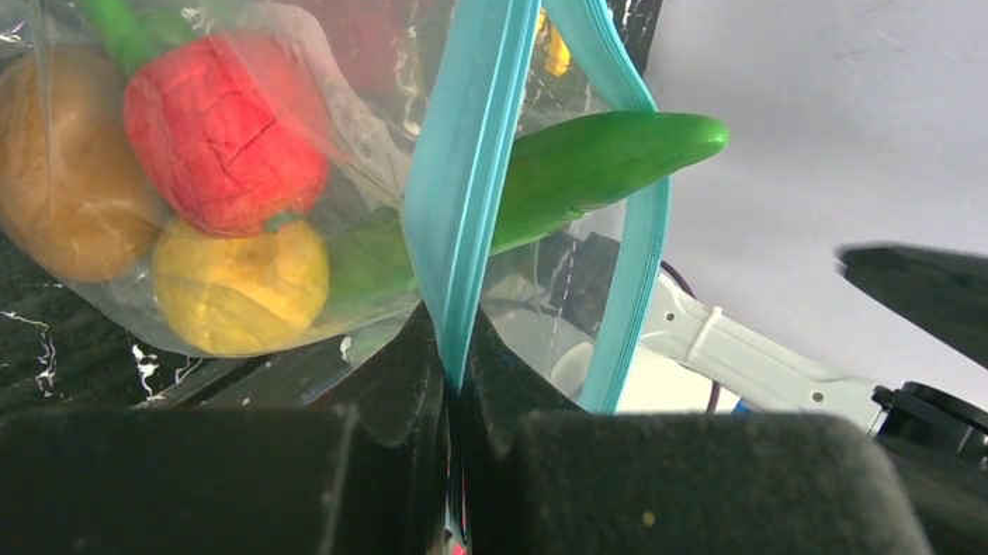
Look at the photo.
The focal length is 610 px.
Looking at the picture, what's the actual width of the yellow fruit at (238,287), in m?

0.068 meters, roughly.

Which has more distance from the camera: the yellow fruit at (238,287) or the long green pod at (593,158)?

The yellow fruit is the more distant one.

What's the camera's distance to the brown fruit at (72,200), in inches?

Around 8.6 inches.

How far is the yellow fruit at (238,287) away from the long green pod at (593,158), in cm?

Approximately 15.8 centimeters.

